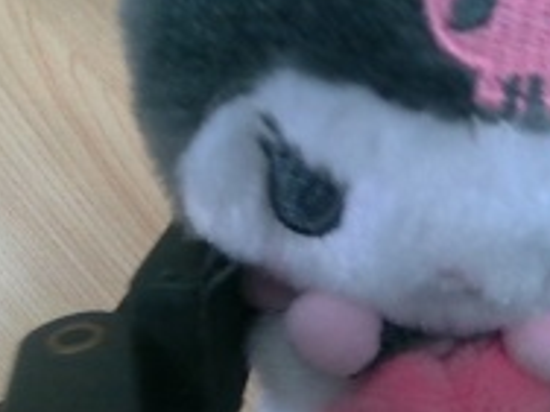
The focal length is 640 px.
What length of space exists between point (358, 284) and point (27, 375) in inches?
1.35

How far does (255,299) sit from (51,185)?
0.170 meters

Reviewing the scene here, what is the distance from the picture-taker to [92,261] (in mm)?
233

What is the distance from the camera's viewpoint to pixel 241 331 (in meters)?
0.083

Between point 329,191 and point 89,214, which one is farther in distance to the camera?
point 89,214

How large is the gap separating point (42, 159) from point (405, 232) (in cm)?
19.3

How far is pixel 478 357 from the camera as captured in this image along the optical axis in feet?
0.233

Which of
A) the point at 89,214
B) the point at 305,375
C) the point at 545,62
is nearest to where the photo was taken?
the point at 545,62

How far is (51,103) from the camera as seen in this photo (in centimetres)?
23.3

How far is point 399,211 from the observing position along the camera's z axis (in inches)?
2.56

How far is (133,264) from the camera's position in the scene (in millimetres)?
231

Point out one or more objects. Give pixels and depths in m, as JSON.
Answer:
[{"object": "small plush toy", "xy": [466, 156], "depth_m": 0.061}]

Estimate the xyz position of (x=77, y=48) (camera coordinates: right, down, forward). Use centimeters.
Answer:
(-6.7, -5.5, 23.1)

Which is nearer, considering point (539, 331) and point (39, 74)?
point (539, 331)

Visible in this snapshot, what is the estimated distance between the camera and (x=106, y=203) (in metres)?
0.232

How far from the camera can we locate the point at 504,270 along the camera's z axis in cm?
6.5

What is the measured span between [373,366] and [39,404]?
35mm

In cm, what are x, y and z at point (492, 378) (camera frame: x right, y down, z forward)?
(2.5, 1.9, 7.0)
